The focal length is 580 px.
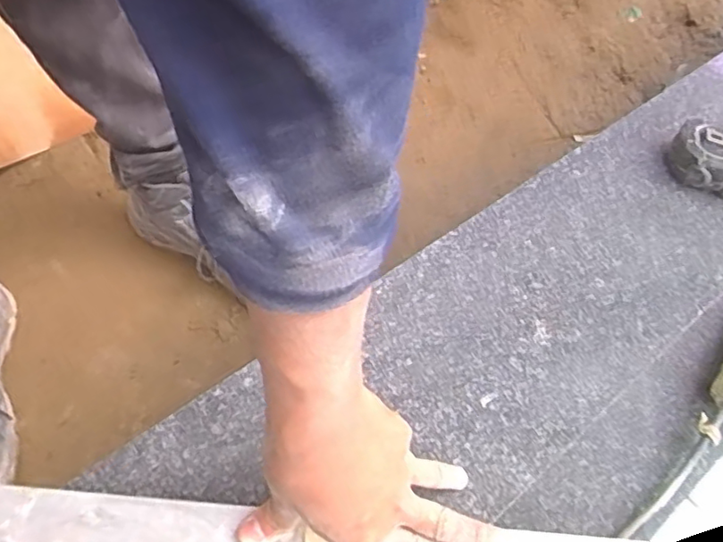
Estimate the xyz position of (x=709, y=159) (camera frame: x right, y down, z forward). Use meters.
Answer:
(0.364, -0.117, 0.581)

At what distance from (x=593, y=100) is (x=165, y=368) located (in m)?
0.89

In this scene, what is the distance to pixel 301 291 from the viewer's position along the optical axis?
214mm

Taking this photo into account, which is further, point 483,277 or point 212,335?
point 212,335

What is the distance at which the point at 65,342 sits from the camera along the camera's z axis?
74.8 centimetres

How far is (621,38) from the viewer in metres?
1.19

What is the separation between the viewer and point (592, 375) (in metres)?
0.47

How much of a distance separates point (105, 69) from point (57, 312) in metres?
0.37

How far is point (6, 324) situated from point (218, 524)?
489 millimetres

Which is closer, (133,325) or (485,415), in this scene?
(485,415)

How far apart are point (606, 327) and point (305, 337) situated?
1.160ft

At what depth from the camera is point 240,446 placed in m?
0.43

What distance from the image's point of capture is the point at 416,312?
19.76 inches

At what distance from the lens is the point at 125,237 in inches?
32.64

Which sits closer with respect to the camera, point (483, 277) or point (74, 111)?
point (483, 277)

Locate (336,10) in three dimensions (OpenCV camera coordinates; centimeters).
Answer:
(-0.6, -6.7, 14.8)

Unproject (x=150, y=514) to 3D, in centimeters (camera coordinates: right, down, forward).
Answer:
(-13.5, 15.7, 38.1)

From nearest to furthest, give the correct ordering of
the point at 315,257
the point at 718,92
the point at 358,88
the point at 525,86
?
the point at 358,88, the point at 315,257, the point at 718,92, the point at 525,86

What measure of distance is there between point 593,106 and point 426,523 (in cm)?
93.7

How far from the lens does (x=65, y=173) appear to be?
88.9 cm

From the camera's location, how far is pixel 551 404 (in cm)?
45.6

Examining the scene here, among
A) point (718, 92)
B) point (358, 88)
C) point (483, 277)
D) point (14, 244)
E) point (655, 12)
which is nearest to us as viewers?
point (358, 88)

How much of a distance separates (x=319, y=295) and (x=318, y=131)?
0.07 metres
